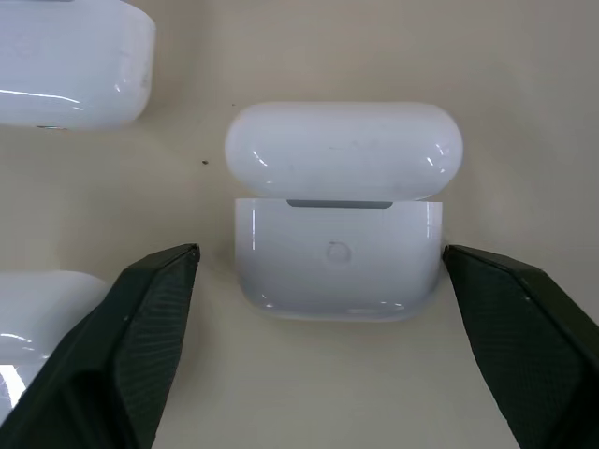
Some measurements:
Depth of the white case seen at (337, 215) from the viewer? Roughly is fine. 9 cm
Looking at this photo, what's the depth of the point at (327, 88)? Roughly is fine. 10 cm
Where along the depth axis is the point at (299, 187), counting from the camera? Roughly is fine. 8 cm
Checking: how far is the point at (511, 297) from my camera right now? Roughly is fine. 7 cm
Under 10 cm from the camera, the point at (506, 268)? yes
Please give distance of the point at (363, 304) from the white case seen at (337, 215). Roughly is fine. 2 cm
